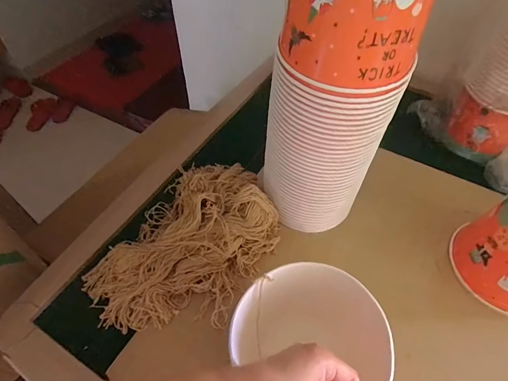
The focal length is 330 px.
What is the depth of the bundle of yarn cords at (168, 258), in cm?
51.1
